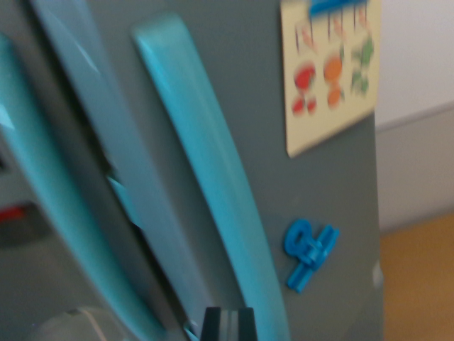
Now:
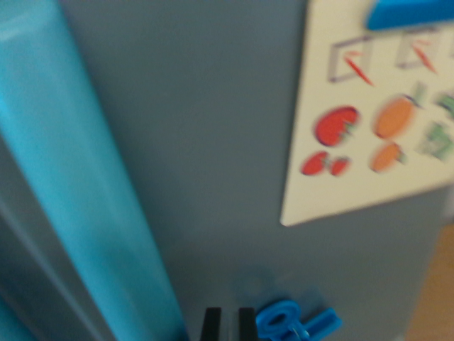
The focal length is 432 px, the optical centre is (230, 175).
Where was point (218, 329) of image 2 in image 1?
on the gripper
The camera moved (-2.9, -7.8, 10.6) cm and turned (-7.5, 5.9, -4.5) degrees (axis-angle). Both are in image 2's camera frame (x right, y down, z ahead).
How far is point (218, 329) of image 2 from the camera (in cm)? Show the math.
Same point in image 1: it moves with the camera, so can't triangulate
Depth ~ 12.7 cm
